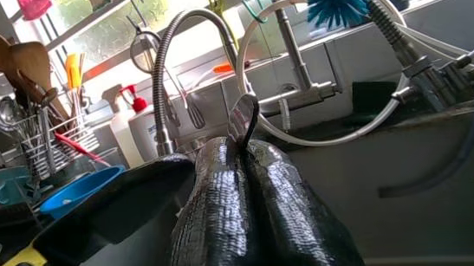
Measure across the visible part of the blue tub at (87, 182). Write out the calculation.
True size ≈ 15.1 cm
Endpoints: (46, 213), (110, 166)
Size in the image = √((110 - 46)² + (213 - 166)²) = 79 px
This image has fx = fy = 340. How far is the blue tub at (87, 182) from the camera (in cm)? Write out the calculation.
Depth = focal length × true size / size in the image = 340 × 15.1 / 79 = 65.0 cm
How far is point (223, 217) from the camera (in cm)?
6.2
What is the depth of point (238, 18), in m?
0.604
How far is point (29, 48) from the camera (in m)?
0.675
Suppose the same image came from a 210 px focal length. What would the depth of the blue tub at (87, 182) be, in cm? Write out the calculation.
Depth = focal length × true size / size in the image = 210 × 15.1 / 79 = 40.1 cm
